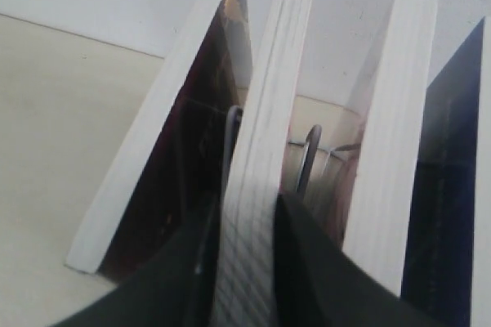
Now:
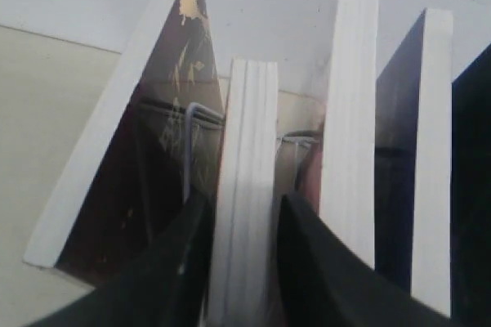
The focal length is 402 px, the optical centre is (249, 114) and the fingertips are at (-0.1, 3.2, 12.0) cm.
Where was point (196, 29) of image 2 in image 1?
[238, 33]
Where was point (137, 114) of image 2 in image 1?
[180, 118]
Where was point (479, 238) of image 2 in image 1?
out of view
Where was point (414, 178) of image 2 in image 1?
[473, 194]
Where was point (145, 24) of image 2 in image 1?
[190, 26]
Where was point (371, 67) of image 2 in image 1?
[423, 75]
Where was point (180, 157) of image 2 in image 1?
[217, 164]
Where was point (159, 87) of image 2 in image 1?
[201, 91]
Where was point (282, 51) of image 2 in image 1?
[319, 58]
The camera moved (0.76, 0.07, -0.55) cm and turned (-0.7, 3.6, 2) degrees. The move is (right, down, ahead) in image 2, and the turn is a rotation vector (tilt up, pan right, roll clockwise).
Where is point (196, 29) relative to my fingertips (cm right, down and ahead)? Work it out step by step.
Match in image 1: (238, 33)
Lens distortion: small
Without the rotation = (238, 33) rotated by (0.7, -3.6, -2) degrees = (210, 28)
Disparity in x = 210 - 196 = 14 px
Pixels from centre = 210 - 249 = -39 px
Depth = (focal length * move right - pixels from centre * move ahead) / disparity = (402 * 0.76 - (-39) * (-0.55)) / 14 = (305.52 - 21.45) / 14 = 284.07 / 14 = 20.3 cm
Right of the camera = (x - centre x) * depth / focal length = (196 - 249) * 20.3 / 402 = -2.7 cm
Down from the camera = (y - centre y) * depth / focal length = (29 - 114) * 20.3 / 402 = -4.3 cm
Offset = (right, down, depth) - fingertips = (-2.7, -4.3, 20.3) - (-0.1, 3.2, 12.0) = (-2.6, -7.5, 8.3) cm
Between the fingers? no
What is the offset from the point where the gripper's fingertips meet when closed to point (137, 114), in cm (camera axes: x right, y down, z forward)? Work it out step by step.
Match in image 1: (180, 118)
Lens distortion: small
Without the rotation = (180, 118) rotated by (0.7, -3.6, -2) degrees = (154, 116)
Disparity in x = 154 - 137 = 17 px
Pixels from centre = 154 - 249 = -95 px
Depth = (focal length * move right - pixels from centre * move ahead) / disparity = (402 * 0.76 - (-95) * (-0.55)) / 17 = (305.52 - 52.25) / 17 = 253.27 / 17 = 14.9 cm
Right of the camera = (x - centre x) * depth / focal length = (137 - 249) * 14.9 / 402 = -4.2 cm
Down from the camera = (y - centre y) * depth / focal length = (114 - 114) * 14.9 / 402 = 0.0 cm
Offset = (right, down, depth) - fingertips = (-4.2, 0.0, 14.9) - (-0.1, 3.2, 12.0) = (-4.1, -3.2, 2.9) cm
Between the fingers? no
